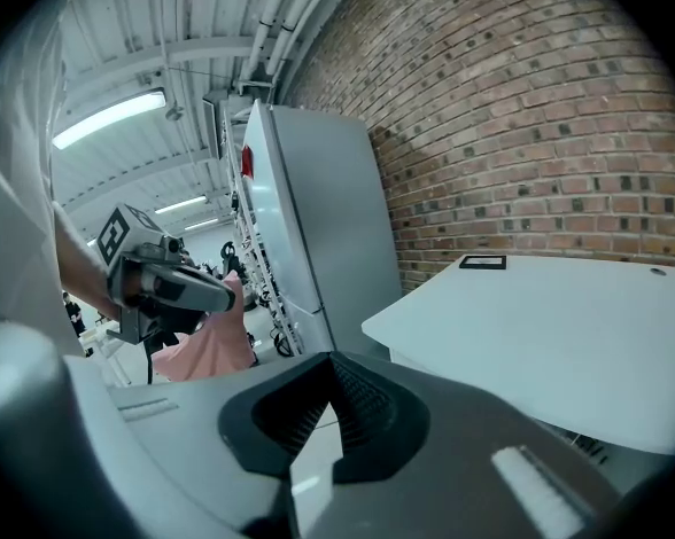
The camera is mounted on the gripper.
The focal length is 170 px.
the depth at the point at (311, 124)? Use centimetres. 58.6
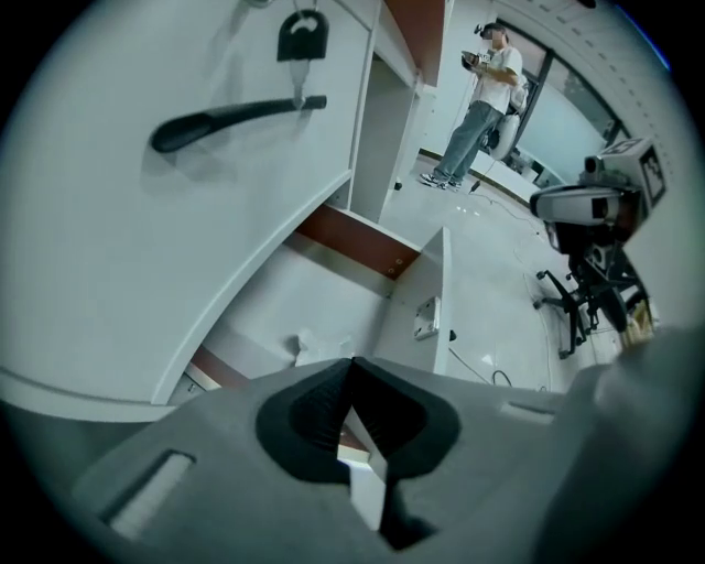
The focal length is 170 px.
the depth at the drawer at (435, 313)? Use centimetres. 14.1
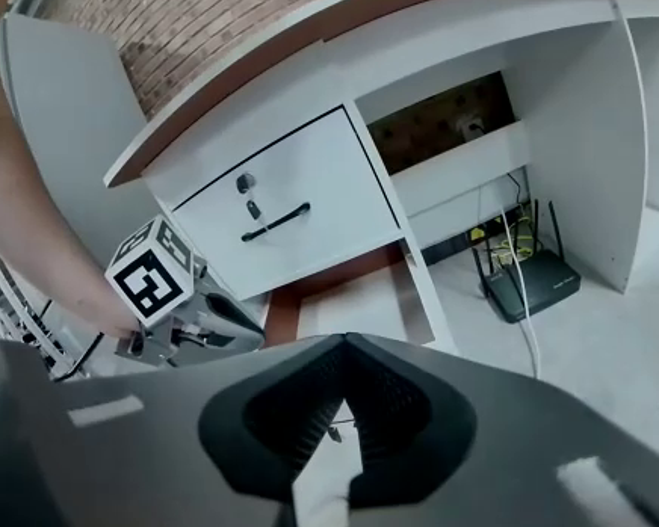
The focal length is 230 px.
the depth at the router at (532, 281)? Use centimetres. 52.4
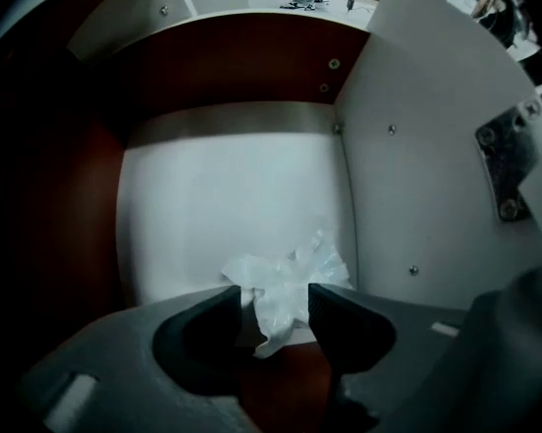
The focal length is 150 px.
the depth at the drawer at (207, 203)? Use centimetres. 14.7
